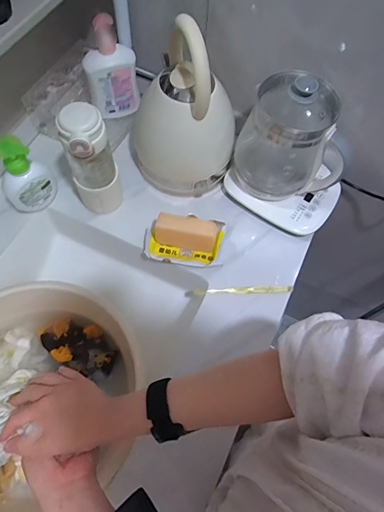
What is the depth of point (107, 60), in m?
0.641
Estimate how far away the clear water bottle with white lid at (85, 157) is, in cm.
58.3
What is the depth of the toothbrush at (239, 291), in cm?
62.0
